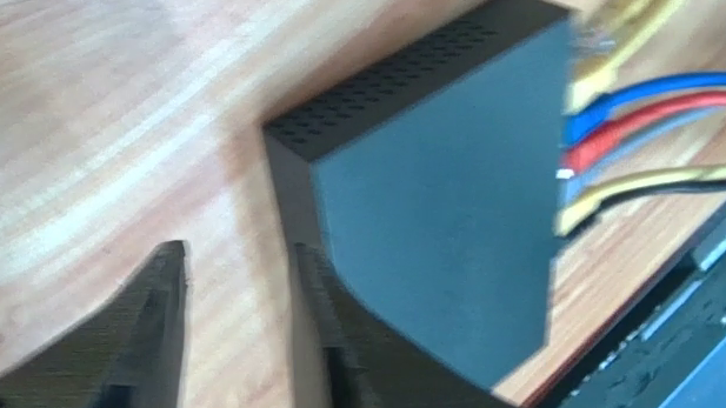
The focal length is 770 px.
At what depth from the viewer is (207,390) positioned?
0.815 feet

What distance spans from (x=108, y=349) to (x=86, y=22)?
0.10m

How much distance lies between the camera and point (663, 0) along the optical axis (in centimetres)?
29.0

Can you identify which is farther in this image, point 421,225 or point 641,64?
point 641,64

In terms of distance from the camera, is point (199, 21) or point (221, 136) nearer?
point (199, 21)

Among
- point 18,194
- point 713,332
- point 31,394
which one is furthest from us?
point 713,332

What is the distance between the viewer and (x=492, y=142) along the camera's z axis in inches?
9.46

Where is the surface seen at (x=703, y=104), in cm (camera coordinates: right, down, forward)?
(12.8, -3.9, 31.6)

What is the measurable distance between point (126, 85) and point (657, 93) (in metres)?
0.21

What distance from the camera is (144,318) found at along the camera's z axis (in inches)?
3.98

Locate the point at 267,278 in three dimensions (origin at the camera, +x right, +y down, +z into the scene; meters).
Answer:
(-0.031, 0.023, 0.241)

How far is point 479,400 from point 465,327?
0.21 metres

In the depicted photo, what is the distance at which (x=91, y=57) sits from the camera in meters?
0.16

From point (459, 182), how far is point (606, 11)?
3.97 inches

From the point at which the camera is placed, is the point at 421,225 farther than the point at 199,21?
Yes

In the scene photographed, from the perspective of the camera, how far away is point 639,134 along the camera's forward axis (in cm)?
32.5

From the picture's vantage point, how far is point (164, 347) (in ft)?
0.33

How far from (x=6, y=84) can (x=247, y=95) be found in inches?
2.57

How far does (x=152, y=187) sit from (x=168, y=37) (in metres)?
0.04

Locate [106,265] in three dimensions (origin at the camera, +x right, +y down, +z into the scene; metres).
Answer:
(-0.068, 0.016, 0.195)

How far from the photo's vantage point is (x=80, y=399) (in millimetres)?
74

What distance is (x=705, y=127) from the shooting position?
405 mm

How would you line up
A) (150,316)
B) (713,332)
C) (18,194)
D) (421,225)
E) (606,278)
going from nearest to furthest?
1. (150,316)
2. (18,194)
3. (421,225)
4. (606,278)
5. (713,332)
